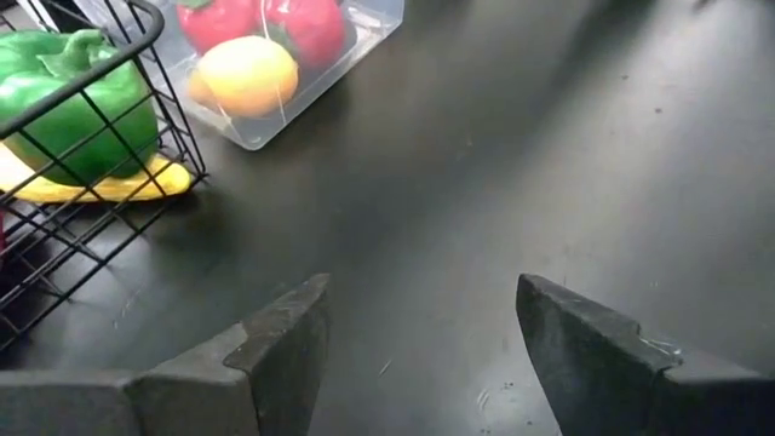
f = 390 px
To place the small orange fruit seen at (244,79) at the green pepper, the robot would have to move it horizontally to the left in the image.
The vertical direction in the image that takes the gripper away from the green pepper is down.
